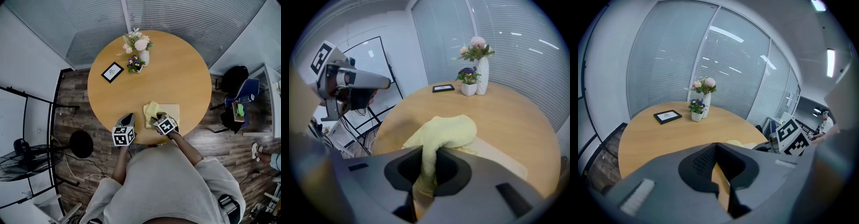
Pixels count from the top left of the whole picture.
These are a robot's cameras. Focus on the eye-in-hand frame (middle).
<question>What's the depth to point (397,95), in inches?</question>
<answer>Close to 53.3 inches.</answer>
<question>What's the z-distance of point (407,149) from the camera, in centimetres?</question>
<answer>Maybe 8.4 centimetres.</answer>
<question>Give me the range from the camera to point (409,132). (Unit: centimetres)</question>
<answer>21.3 centimetres or so.</answer>
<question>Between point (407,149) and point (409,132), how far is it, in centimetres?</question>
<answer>The distance is about 13.5 centimetres.</answer>
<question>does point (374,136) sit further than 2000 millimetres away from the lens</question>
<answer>No</answer>
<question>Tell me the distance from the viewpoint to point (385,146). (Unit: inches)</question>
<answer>I'd estimate 7.2 inches.</answer>
